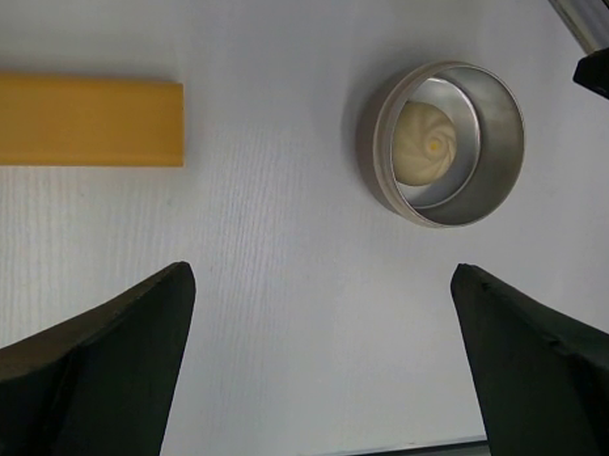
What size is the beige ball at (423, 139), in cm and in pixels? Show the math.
Actual size: about 5.5 cm
Endpoints: (423, 104), (423, 184)
Apparent size = 184 - 104 = 80 px
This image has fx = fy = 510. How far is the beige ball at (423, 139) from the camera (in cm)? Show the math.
Depth = focal length * actual size / apparent size = 510 * 5.5 / 80 = 35.1 cm
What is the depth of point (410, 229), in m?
0.402
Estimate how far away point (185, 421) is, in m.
0.364
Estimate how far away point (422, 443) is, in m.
0.444
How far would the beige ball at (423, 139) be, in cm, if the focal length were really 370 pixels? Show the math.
Depth = focal length * actual size / apparent size = 370 * 5.5 / 80 = 25.4 cm
